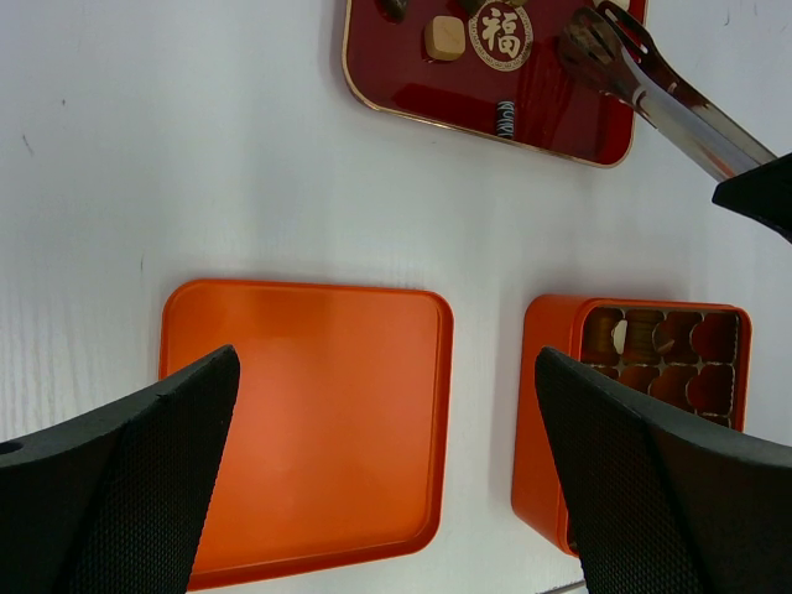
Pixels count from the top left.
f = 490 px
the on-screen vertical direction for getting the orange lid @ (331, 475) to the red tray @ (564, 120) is up
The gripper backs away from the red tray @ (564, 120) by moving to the left.
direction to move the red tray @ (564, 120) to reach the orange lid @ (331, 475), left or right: left
